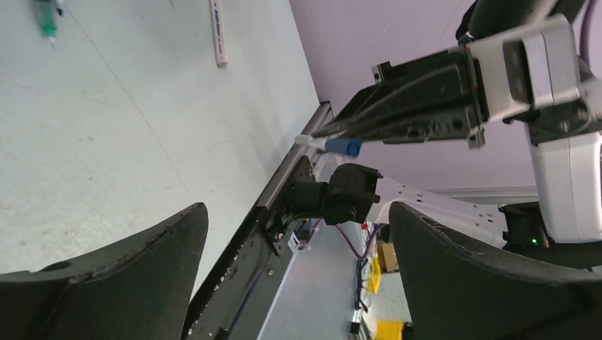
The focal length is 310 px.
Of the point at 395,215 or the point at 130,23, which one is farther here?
the point at 130,23

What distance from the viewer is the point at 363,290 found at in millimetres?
874

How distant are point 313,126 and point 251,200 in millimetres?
275

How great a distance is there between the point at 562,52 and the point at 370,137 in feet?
0.42

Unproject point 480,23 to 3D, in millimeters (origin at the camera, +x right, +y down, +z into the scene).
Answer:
(152, -126, 259)

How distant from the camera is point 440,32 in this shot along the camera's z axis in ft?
1.96

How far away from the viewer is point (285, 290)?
19.91 inches

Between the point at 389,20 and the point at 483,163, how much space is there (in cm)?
40.2

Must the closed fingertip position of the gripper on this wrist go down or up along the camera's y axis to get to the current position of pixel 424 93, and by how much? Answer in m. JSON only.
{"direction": "up", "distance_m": 0.075}

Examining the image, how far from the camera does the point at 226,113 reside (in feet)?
1.32

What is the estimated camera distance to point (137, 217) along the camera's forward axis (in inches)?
10.93

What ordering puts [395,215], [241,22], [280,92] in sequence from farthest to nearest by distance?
[280,92] → [241,22] → [395,215]

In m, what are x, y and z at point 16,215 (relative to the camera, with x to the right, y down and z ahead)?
(-0.190, 0.030, 0.200)

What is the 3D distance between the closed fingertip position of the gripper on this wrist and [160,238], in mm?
67

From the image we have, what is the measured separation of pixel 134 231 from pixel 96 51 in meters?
0.16

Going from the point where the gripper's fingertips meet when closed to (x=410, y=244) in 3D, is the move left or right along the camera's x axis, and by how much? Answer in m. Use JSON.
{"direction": "right", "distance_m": 0.044}

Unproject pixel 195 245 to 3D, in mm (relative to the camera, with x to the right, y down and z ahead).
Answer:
(-46, 32, 131)

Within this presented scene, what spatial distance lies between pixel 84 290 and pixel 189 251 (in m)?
0.06

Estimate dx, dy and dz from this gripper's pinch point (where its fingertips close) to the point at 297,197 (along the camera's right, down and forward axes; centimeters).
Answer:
(-0.6, 2.6, 35.6)

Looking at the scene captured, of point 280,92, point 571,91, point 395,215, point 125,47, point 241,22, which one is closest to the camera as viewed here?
point 395,215

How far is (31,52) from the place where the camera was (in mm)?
213

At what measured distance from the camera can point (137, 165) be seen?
282 mm

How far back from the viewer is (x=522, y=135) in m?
0.66

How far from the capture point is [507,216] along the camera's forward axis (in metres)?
0.45

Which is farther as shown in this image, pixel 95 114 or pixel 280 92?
pixel 280 92

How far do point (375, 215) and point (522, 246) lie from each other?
0.654ft
